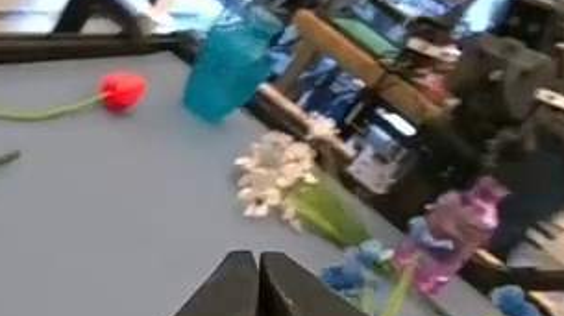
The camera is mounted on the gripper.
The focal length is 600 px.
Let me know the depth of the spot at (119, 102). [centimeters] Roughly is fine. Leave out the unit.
53
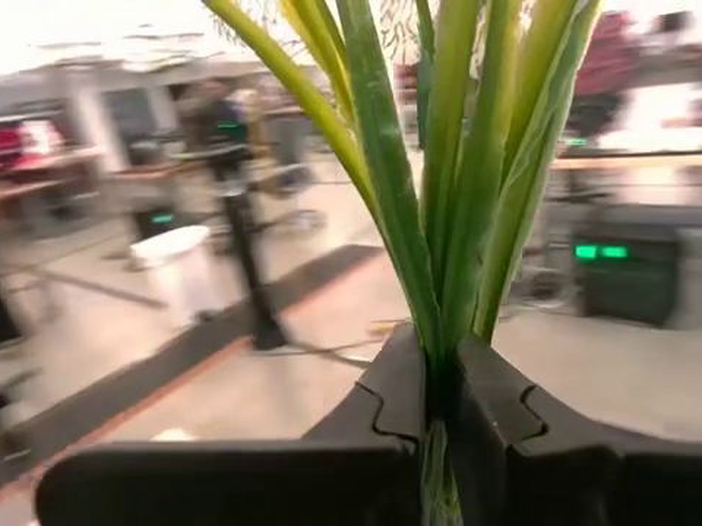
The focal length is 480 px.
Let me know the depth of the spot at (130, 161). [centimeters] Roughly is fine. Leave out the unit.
489
